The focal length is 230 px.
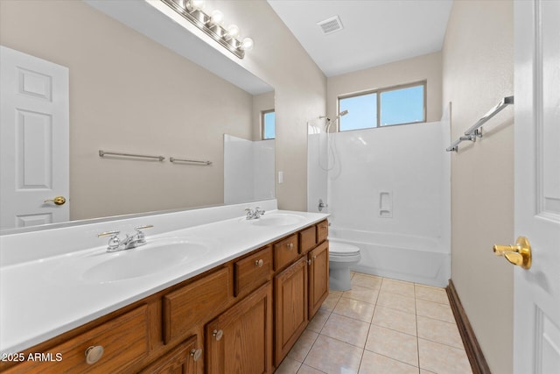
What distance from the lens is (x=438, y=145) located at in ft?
9.21

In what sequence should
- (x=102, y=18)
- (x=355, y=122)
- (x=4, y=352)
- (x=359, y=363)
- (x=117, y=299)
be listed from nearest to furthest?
(x=4, y=352), (x=117, y=299), (x=102, y=18), (x=359, y=363), (x=355, y=122)

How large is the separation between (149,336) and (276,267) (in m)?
0.68

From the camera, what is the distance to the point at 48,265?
0.74 meters

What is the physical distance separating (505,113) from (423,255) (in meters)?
1.83

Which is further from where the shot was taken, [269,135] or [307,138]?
[307,138]

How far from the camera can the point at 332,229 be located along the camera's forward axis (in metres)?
3.31

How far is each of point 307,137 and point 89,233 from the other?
7.66 ft

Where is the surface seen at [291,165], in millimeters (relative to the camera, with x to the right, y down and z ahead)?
(127, -225, 2459)

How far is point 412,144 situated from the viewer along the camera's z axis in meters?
2.95

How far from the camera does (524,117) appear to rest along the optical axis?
0.55 meters

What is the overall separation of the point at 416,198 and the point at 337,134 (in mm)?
1376

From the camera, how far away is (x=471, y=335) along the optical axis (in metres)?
1.47

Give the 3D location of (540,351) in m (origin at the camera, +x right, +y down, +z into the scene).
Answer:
(0.56, 0.35, 0.49)

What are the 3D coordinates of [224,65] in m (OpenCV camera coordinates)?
(-0.38, -0.84, 1.58)

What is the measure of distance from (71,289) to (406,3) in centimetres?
296

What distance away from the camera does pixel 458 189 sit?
76.4 inches

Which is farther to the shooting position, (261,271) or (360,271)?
(360,271)

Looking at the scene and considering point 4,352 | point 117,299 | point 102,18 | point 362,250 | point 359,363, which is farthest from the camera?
point 362,250

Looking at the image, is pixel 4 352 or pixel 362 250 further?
pixel 362 250

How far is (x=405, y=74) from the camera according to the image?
3.03 meters

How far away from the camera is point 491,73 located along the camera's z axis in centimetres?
119

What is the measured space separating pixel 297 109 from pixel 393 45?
4.62 ft
